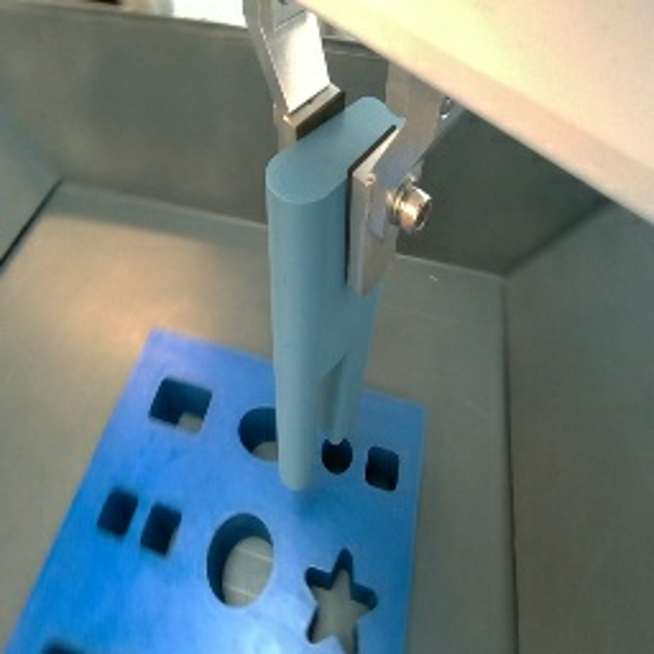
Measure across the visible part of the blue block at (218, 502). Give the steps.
Real size ≈ 23.0 cm
Edges: (78, 491), (414, 519)
Size in the image = √((414 − 78)² + (519 − 491)²) = 337 px
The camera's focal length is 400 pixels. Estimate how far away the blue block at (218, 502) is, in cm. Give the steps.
Distance = focal length × real size ÷ size in the image = 400 × 23.0 ÷ 337 = 27.3 cm
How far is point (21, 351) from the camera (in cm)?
38.3
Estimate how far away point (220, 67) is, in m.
0.374
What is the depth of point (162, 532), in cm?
28.5
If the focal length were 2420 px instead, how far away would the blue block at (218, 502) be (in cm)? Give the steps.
Distance = focal length × real size ÷ size in the image = 2420 × 23.0 ÷ 337 = 165.2 cm
